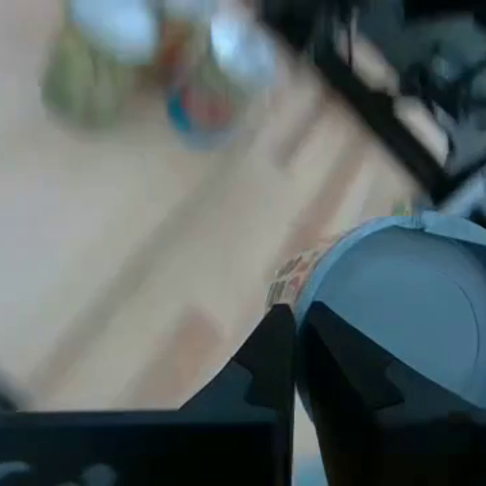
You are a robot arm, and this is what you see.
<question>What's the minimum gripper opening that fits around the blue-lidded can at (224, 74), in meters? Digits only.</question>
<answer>0.072</answer>
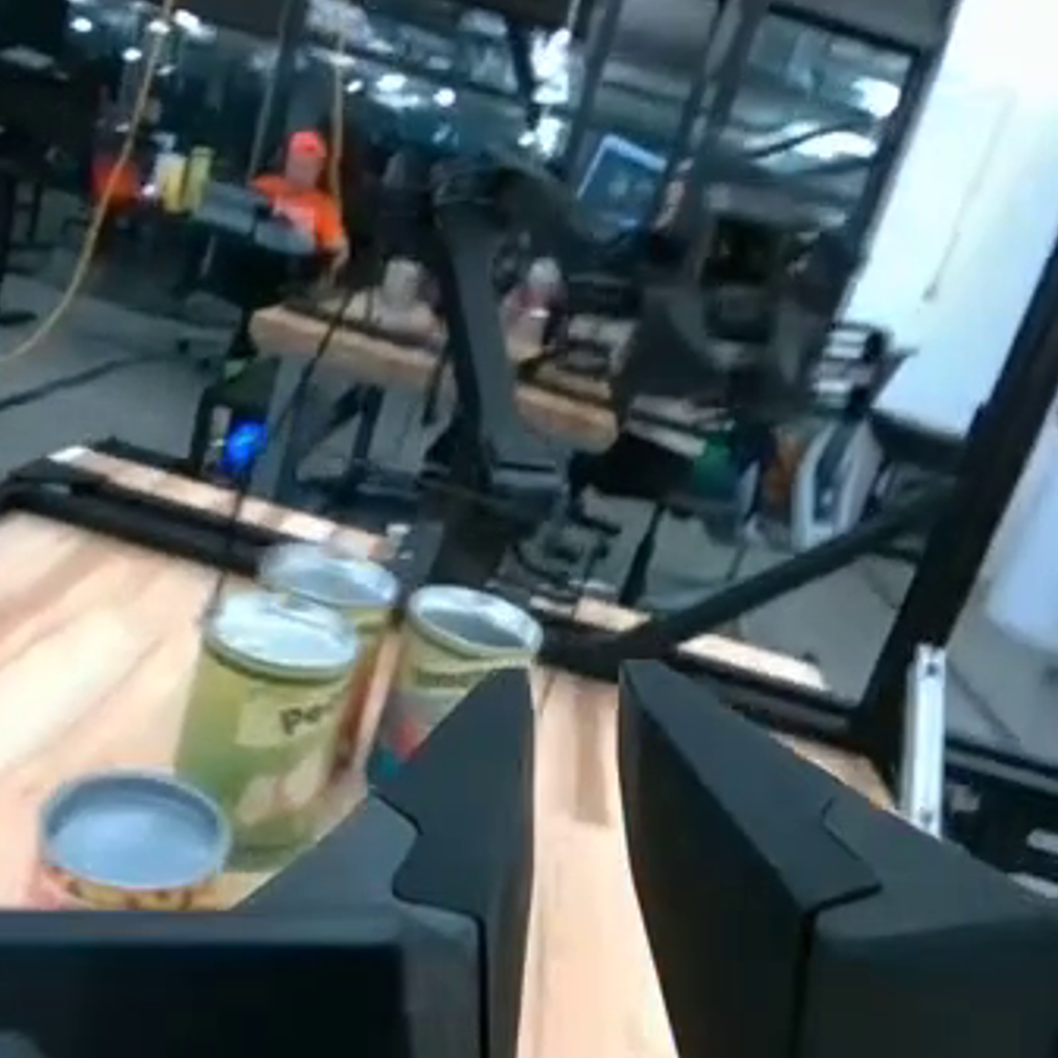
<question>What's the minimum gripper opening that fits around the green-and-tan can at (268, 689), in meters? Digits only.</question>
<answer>0.061</answer>
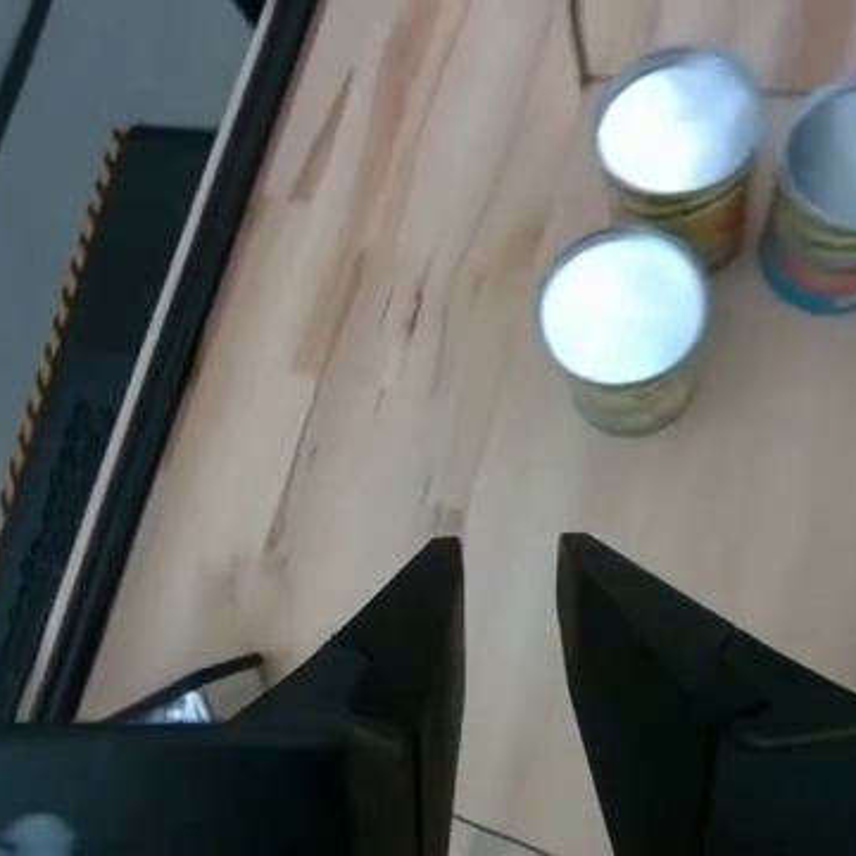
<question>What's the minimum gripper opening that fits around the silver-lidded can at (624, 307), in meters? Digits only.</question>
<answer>0.064</answer>
